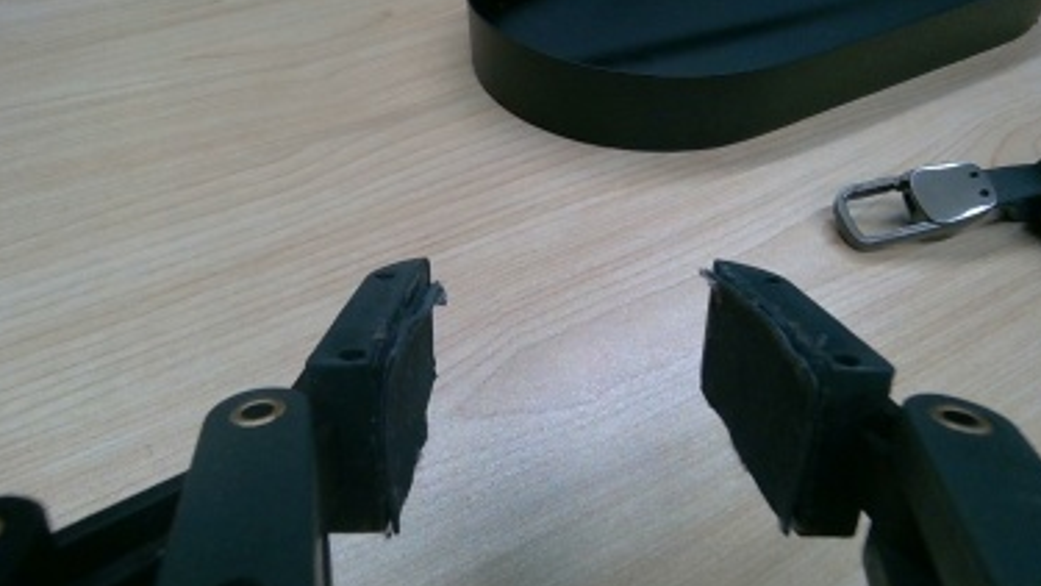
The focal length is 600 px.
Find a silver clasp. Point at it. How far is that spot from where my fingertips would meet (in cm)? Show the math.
Where the fingertips would meet: at (565, 312), depth ≈ 11.4 cm
Silver clasp: at (948, 193), depth ≈ 18.1 cm
Ahead = object depth - fingertip depth = 18.1 - 11.4 = 6.7 cm
Right of the fingertips ≈ 12.2 cm
Down from the fingertips ≈ -3.2 cm
Straight-line distance = sqrt(ahead^2 + right^2 + down^2) = sqrt(6.7^2 + 12.2^2 + (-3.2)^2) = 14.3 cm
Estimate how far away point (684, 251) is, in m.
0.187
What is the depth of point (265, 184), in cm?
21.2
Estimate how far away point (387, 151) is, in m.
0.224
